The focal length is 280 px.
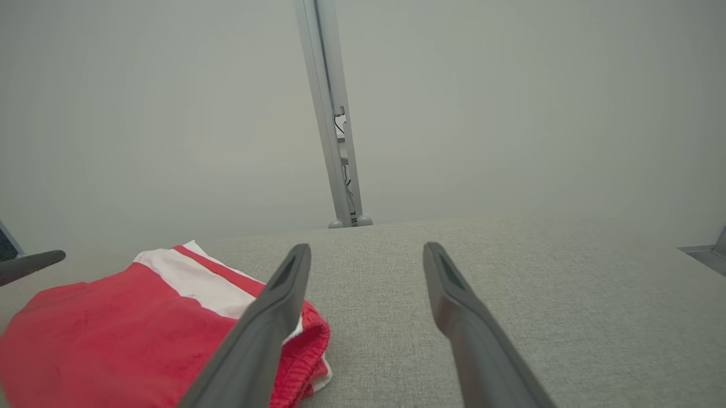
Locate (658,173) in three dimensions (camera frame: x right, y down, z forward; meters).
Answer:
(0.681, -0.117, 0.614)

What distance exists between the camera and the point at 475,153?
2.054 feet

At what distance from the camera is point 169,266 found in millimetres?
303

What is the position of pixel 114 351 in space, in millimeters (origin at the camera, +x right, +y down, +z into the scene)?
(-181, 93, 196)

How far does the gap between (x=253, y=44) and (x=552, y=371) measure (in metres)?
0.679

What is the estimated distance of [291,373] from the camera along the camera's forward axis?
0.165 metres

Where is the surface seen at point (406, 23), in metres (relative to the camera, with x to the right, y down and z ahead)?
(0.084, -0.384, 0.528)

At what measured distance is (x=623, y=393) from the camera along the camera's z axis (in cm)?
15.8

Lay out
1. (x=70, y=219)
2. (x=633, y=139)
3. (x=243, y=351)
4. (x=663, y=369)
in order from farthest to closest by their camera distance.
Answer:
(x=70, y=219) > (x=633, y=139) > (x=663, y=369) > (x=243, y=351)

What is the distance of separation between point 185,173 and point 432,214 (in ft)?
2.000

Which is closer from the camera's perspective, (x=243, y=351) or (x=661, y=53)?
(x=243, y=351)

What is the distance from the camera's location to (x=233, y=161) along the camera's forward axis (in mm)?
651

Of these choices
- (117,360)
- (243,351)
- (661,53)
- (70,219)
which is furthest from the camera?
(70,219)

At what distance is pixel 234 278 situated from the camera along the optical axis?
27.6 centimetres

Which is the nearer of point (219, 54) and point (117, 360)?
point (117, 360)

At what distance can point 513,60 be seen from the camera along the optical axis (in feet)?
1.779

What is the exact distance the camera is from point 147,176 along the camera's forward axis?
2.210ft

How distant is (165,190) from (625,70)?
1.051 metres

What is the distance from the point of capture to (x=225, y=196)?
690 millimetres

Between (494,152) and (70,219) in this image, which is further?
(70,219)

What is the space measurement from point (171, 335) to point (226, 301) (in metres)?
0.045

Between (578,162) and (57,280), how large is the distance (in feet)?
3.160

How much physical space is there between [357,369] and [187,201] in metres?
0.688
